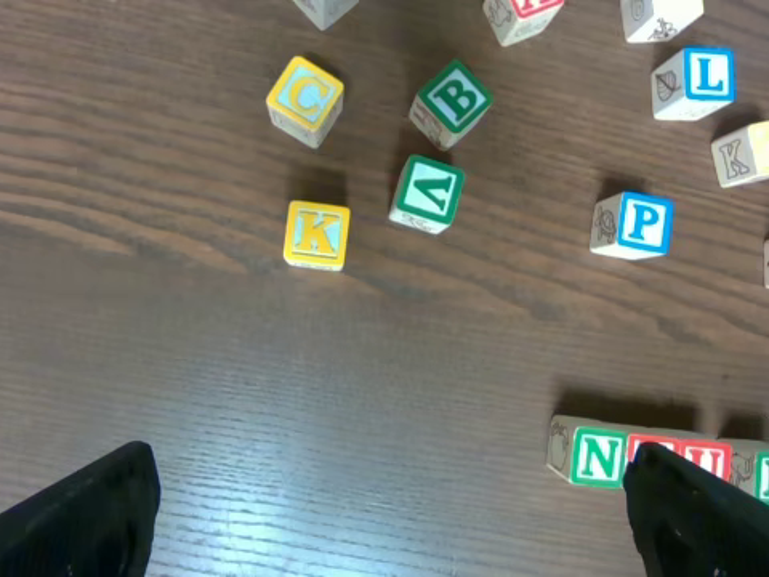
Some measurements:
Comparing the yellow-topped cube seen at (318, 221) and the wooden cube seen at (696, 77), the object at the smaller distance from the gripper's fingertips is the yellow-topped cube.
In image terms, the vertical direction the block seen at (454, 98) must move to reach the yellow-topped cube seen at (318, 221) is down.
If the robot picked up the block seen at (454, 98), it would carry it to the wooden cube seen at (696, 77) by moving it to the right in the frame.
